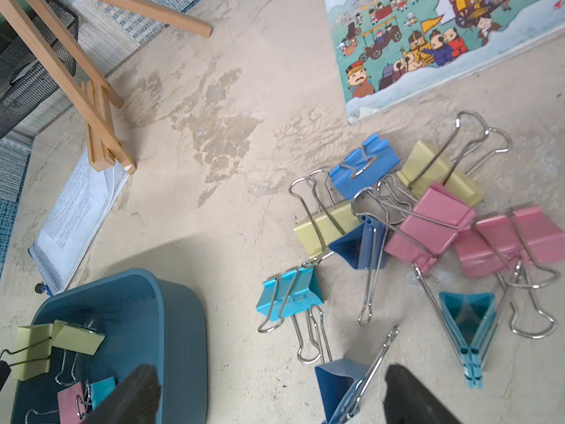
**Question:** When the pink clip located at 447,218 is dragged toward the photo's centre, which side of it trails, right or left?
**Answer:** right

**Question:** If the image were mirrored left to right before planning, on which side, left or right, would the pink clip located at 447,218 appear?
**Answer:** left

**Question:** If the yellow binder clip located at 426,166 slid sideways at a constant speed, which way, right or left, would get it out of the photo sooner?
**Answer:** right

